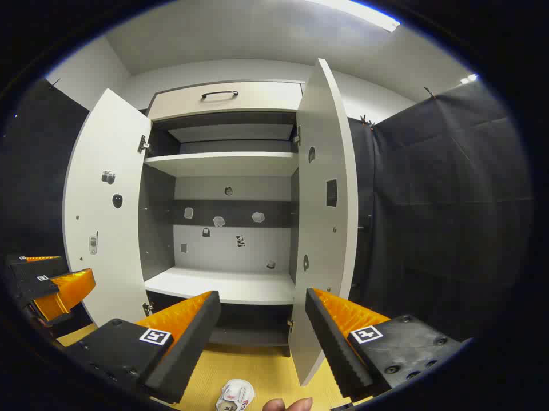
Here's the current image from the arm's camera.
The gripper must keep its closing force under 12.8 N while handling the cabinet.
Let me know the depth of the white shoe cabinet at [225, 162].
53.4 cm
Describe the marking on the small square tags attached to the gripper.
Black-and-white blocky code pattern
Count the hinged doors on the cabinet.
Two
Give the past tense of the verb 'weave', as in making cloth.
Wove
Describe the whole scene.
A white cabinet stands open, showing its shelves and small stickers on the inside surfaces. Dark coverings hang on both sides, and a gripper with orange parts reaches in from the bottom. A small white item and some fingertips show at the lower edge.
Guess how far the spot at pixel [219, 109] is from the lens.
45.3 cm
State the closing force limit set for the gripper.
The closing force must stay under 12.8 N.
